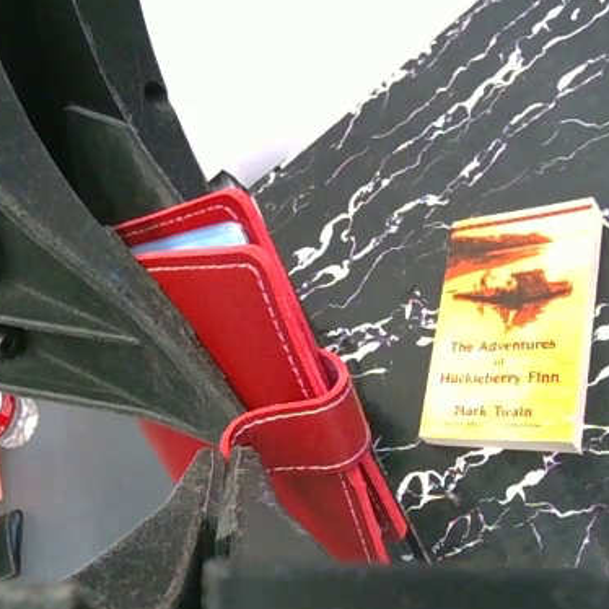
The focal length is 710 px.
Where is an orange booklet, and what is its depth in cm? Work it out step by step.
Position in the image: (518, 292)
Opposite edges: (439, 314), (592, 329)
Apparent span = √((592 - 439)² + (329 - 314)²) = 154 px
True span ≈ 10.7 cm
Depth = focal length · true span / apparent span = 710 · 10.7 / 154 = 49.3 cm
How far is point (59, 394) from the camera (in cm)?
18.5
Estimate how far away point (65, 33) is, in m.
0.157
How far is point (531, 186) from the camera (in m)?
0.544
